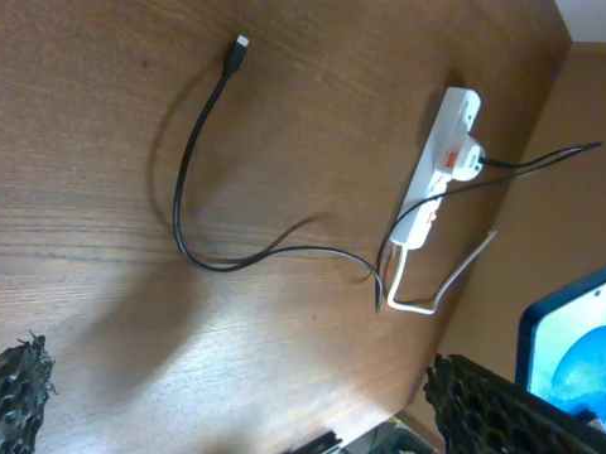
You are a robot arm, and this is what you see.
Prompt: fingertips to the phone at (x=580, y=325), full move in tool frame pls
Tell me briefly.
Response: Go 15.5 centimeters right, 5.2 centimeters down and 7.9 centimeters forward.

